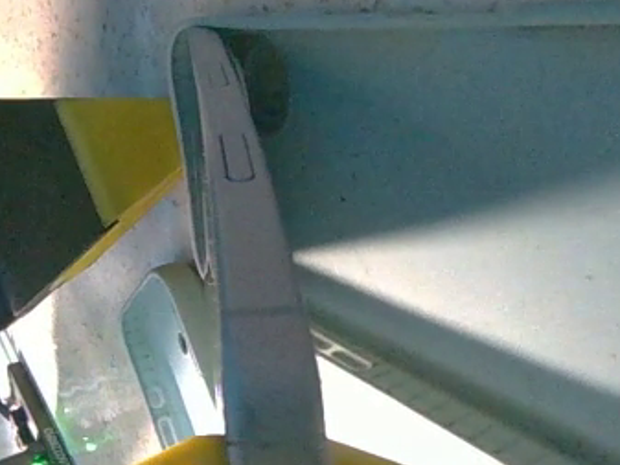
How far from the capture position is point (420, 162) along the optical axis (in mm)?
133

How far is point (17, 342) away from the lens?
53.2 cm

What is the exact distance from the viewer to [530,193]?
11.4 centimetres

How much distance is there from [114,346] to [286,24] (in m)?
0.216

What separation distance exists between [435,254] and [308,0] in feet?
0.199

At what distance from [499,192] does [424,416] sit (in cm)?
4.7

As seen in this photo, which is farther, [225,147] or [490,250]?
[490,250]

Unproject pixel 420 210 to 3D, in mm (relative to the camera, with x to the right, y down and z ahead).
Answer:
(20, -4, 136)

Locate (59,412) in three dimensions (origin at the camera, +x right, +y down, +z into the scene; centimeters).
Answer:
(-16.4, 11.8, 46.4)

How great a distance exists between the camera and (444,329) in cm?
13.8

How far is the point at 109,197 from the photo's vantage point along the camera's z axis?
0.181 metres

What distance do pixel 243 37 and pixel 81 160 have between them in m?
0.051

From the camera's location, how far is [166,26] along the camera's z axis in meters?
0.209

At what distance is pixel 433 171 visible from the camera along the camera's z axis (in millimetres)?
131

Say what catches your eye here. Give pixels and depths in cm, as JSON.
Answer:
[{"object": "phone case", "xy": [541, 293], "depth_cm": 11.7}]

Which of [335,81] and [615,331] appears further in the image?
[335,81]

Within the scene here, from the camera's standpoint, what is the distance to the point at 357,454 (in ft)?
0.279

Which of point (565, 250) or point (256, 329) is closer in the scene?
point (256, 329)
